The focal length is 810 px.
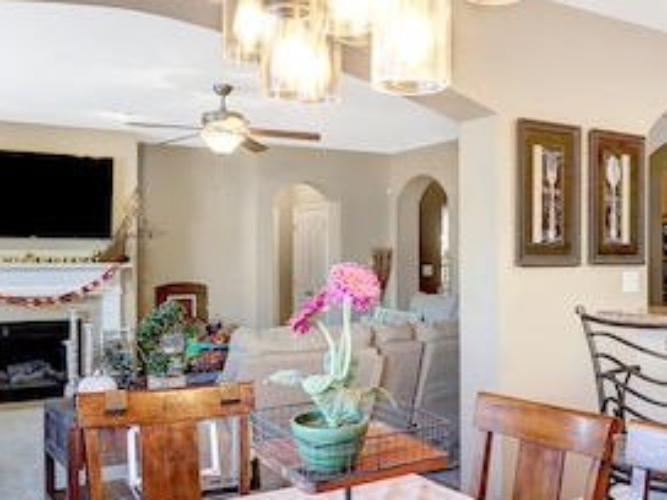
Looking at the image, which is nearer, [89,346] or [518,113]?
[518,113]

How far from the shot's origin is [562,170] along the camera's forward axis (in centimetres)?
392

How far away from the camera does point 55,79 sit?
6.31 m

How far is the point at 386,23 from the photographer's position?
4.86 ft

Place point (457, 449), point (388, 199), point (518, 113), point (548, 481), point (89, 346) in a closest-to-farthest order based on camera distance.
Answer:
point (548, 481)
point (518, 113)
point (457, 449)
point (89, 346)
point (388, 199)

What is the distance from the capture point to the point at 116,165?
8564mm

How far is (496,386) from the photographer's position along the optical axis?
12.2 ft

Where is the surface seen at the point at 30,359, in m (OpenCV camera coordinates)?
(-2.76, 1.03, 8.25)

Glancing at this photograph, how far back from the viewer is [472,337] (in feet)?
12.8

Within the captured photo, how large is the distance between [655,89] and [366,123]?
3987 millimetres

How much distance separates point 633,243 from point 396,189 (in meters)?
5.91

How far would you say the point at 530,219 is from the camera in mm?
3818

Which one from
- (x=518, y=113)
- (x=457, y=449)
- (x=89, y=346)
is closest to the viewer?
(x=518, y=113)

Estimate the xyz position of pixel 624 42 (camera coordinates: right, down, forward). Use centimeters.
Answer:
(155, -111, 412)

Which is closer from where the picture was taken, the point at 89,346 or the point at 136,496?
the point at 136,496

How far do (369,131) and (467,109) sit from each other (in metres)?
4.64

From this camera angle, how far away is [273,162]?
31.4ft

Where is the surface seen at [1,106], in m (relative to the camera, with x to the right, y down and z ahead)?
(-2.70, -1.20, 7.47)

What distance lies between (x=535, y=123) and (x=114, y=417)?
2.52m

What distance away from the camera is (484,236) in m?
3.84

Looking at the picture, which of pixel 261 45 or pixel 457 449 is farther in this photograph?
pixel 457 449

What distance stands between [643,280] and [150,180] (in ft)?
20.4

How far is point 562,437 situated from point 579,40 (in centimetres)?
280
